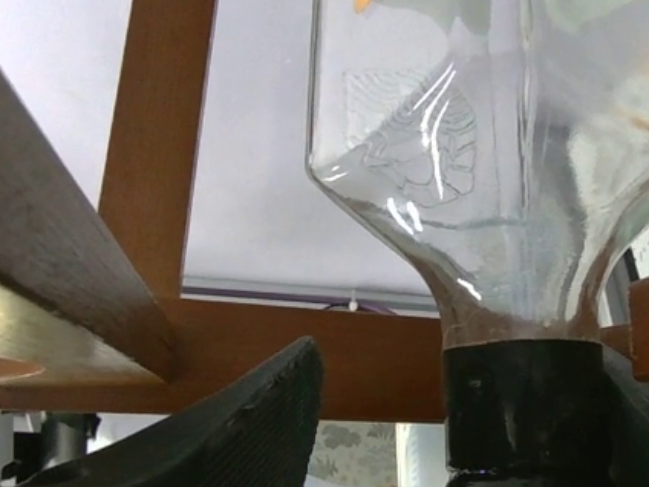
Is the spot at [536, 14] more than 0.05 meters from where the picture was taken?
Yes
